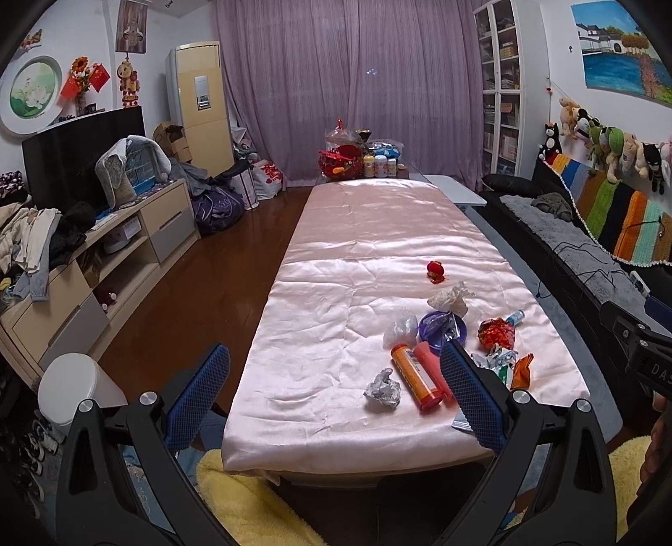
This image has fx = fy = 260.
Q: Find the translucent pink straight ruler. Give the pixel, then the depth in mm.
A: Not found
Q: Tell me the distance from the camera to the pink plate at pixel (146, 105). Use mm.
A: Pink plate not found
